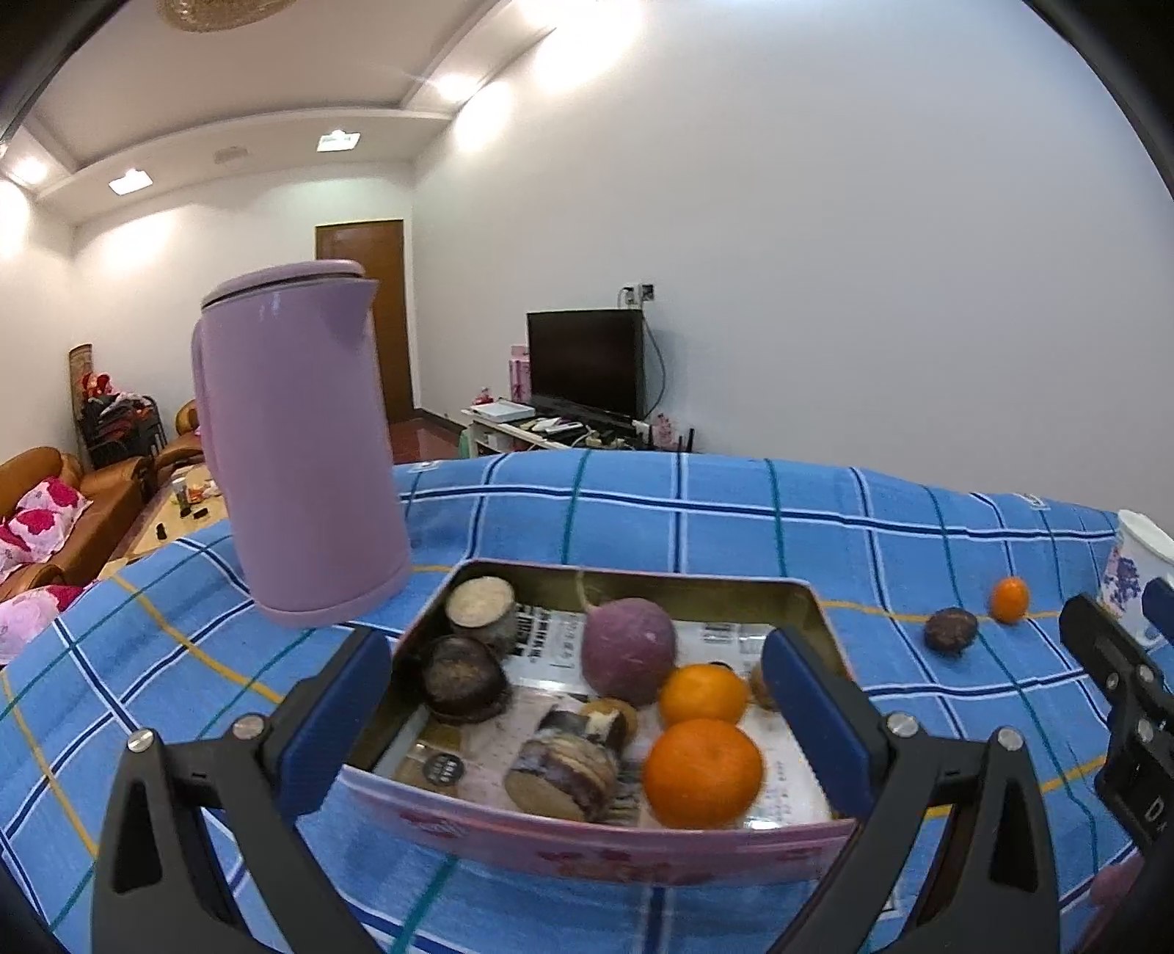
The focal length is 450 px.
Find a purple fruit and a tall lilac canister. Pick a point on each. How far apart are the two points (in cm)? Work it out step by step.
Purple fruit: at (629, 637), depth ≈ 18.7 cm
Tall lilac canister: at (283, 343), depth ≈ 20.0 cm
Gap in the image plane ≈ 23.6 cm
Depth gap = 20.0 - 18.7 = 1.3 cm
Straight-line distance = sqrt(gap in the image plane^2 + depth gap^2) = sqrt(23.6^2 + 1.3^2) = 23.6 cm
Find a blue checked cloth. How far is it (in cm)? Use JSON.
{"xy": [882, 555], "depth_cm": 28.0}
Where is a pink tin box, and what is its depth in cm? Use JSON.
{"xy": [776, 842], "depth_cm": 9.5}
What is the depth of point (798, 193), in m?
1.044
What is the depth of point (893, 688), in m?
0.186
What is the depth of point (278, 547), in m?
0.236
